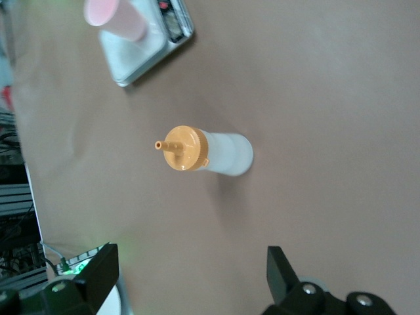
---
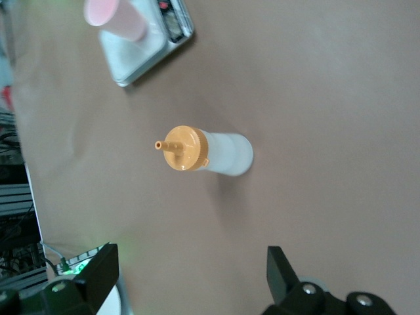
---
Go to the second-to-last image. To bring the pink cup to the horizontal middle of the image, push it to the right.
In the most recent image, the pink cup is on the left.
